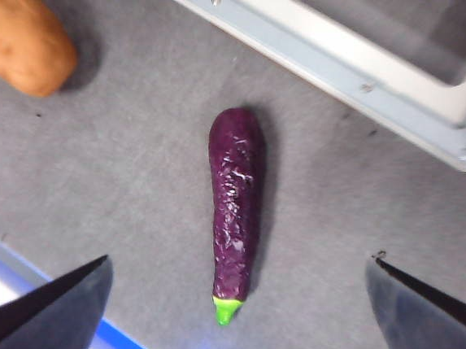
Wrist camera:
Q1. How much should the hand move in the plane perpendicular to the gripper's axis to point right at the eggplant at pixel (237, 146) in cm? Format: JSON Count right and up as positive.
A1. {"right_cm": -0.5, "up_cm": 0.8}

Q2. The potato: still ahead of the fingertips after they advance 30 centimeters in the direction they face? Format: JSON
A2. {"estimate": false}

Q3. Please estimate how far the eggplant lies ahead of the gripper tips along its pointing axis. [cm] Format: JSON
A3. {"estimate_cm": 15.8}

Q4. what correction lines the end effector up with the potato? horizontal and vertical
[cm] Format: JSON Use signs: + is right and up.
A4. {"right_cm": -15.6, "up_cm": 7.6}

